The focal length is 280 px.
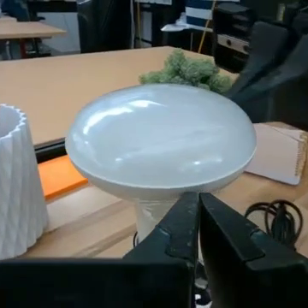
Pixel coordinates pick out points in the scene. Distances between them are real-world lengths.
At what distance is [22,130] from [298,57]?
0.713ft

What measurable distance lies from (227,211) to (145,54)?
3.893ft

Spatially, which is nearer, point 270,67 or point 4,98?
point 270,67

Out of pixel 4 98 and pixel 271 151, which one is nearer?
pixel 271 151

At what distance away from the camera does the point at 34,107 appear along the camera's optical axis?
618mm

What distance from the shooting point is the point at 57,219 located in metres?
0.313

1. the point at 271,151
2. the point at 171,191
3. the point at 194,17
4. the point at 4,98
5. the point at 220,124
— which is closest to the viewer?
the point at 171,191

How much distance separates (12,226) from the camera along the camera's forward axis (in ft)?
0.802

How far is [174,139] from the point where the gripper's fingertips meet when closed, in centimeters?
3.7

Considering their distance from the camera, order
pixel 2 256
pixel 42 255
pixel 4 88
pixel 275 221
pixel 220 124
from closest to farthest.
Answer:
pixel 220 124 → pixel 2 256 → pixel 42 255 → pixel 275 221 → pixel 4 88

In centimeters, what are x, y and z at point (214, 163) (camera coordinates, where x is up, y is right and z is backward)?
(-0.4, 2.8, -12.6)

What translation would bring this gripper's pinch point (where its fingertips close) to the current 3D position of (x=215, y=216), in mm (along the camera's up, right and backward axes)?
(2, 3, 29)

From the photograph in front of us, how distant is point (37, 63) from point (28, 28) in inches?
55.70

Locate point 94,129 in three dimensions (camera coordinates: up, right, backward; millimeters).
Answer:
(12, -30, -143)

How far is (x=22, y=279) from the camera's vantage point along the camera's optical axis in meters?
0.035

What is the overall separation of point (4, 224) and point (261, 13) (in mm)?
272

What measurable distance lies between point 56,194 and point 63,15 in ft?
10.591

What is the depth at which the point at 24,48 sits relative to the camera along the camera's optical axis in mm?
2250

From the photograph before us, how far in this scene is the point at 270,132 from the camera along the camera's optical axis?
0.497 m

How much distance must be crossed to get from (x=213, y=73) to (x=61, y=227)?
0.298 metres

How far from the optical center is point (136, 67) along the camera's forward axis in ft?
3.195

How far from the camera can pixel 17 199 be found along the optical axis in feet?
0.791

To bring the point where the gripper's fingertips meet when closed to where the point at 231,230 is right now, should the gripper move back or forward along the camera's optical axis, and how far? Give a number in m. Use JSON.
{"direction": "back", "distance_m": 0.038}

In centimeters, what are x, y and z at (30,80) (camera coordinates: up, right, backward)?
(20.7, -34.9, -79.7)

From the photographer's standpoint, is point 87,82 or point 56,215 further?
point 87,82

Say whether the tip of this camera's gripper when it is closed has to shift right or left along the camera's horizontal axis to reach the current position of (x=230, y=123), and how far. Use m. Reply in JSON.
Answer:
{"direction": "right", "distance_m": 0.025}

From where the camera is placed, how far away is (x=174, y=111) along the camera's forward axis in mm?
149
